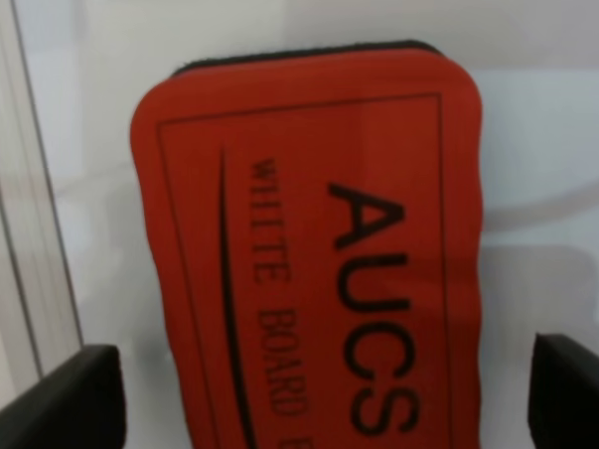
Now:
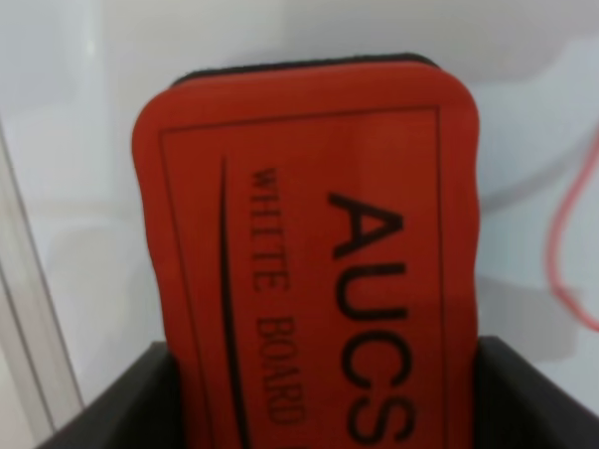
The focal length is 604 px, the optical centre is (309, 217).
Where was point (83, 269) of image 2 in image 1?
[111, 194]
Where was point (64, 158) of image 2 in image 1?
[106, 34]
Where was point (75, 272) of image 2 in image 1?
[99, 197]
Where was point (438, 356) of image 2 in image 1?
moved
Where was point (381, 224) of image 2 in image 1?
moved
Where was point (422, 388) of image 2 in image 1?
moved
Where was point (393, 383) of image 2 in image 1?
moved
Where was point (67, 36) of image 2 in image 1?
out of view
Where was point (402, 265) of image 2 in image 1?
moved
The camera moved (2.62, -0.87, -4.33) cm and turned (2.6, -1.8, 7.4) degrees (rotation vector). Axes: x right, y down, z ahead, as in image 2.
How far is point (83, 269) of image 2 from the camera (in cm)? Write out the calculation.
In image 1: (111, 194)
Lens distortion: small
Corrected for the turn = (111, 194) rotated by (-2.6, 1.8, -7.4) degrees = (132, 246)
Disparity in x = 132 - 83 = 49 px
Pixels from centre = 132 - 309 = -177 px
Depth = (focal length * move right - pixels from centre * move ahead) / disparity = (604 * 2.62 - (-177) * (-4.33)) / 49 = (1582.48 - 766.41) / 49 = 816.07 / 49 = 16.7 cm
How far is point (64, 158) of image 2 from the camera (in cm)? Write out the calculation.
In image 1: (106, 34)
Lens distortion: small
Corrected for the turn = (106, 34) rotated by (-2.6, 1.8, -7.4) degrees = (109, 91)
Disparity in y = 91 - 158 = -67 px
Pixels from centre = 91 - 217 = -126 px
Depth = (focal length * move down - pixels from centre * move ahead) / disparity = (604 * (-0.87) - (-126) * (-4.33)) / (-67) = (-525.48 - 545.58) / (-67) = -1071.06 / (-67) = 16.0 cm
